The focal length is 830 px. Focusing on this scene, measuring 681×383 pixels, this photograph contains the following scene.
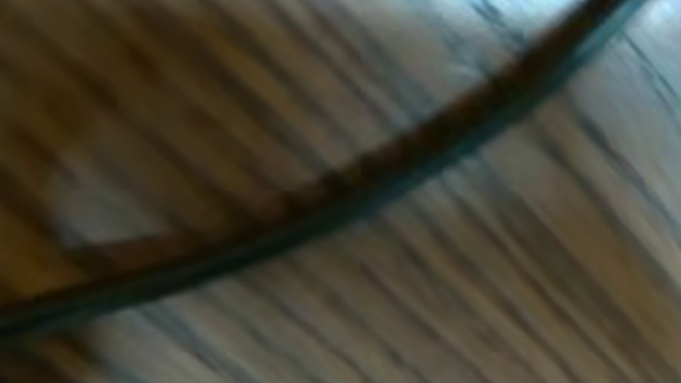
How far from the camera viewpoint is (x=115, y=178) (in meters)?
0.090

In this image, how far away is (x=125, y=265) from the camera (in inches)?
3.70

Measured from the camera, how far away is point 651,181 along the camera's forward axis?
9.6 centimetres

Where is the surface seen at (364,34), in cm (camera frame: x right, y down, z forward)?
(0.3, -1.7, 8.6)

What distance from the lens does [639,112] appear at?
0.092m

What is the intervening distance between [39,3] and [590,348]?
7.6 centimetres

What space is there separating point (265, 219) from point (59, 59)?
28 mm

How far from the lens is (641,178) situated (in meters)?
0.096

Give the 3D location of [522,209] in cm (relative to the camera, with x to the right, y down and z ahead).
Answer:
(2.1, 0.2, 9.6)

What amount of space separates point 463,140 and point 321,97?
0.055 ft

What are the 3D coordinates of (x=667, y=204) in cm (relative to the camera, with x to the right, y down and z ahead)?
(3.9, 0.1, 9.7)

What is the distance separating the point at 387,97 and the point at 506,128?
14mm

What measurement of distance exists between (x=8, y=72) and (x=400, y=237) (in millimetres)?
46

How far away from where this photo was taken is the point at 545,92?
0.090 m

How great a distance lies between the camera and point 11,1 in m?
0.082

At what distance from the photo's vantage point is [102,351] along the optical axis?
0.322 ft

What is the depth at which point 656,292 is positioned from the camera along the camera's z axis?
10.2 centimetres
